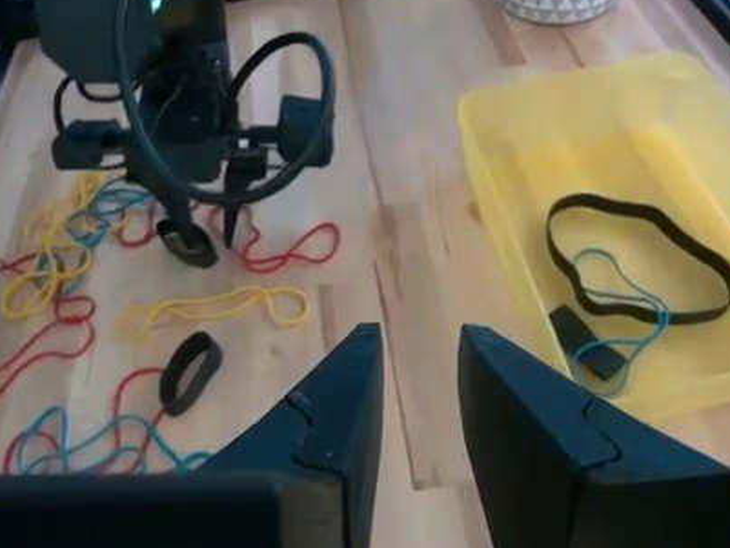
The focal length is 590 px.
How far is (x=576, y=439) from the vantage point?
66 mm

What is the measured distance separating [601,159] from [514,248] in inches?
6.18

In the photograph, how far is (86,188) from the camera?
1.717ft

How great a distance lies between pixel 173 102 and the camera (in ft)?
1.138

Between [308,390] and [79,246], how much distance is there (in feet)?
1.530

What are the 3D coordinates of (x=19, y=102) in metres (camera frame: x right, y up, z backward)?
(-0.358, 0.177, -0.610)

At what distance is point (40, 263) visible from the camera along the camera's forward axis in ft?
1.571

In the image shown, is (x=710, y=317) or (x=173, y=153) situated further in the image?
(x=710, y=317)

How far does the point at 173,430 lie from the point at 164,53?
23.4 cm

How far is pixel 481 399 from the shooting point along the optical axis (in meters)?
0.091

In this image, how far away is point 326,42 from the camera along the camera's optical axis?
60.8cm

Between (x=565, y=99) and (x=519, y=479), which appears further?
(x=565, y=99)

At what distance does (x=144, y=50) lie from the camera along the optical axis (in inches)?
11.64

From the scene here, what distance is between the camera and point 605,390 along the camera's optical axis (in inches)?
14.39

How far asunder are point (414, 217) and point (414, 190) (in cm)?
2.9

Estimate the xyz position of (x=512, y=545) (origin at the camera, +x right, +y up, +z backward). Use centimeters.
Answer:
(2.0, -3.7, -8.1)

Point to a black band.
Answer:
(669,248)

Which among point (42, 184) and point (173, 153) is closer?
point (173, 153)
